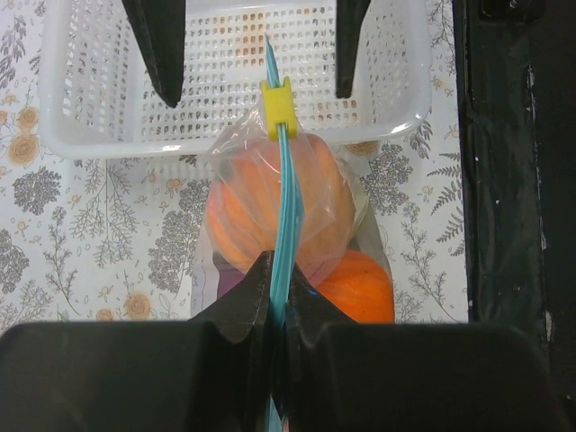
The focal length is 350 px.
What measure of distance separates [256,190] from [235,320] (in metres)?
0.08

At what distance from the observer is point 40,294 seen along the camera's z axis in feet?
1.30

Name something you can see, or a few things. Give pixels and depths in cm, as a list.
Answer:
- light blue zip strip [286, 199]: 9.8 cm
- yellow slider [276, 107]: 9.1 cm

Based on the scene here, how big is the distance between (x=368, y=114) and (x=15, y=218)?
431mm

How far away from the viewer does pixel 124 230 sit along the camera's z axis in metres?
0.40

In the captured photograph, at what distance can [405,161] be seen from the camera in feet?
1.27

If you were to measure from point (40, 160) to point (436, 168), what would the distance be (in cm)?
46.6

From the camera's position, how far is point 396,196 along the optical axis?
381 millimetres

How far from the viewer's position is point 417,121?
0.940 feet

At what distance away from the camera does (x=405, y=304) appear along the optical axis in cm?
36.0

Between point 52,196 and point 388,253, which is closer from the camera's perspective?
point 388,253

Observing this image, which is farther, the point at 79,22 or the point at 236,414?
the point at 79,22

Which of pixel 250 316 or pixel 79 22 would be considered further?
pixel 79 22

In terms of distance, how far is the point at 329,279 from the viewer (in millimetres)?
180

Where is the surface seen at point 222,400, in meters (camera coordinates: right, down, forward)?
(-0.006, 0.020, 0.039)

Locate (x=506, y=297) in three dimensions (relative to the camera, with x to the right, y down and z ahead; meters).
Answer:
(0.228, 0.079, 0.354)

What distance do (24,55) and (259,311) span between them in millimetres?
555

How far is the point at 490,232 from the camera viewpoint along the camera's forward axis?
14.42 inches
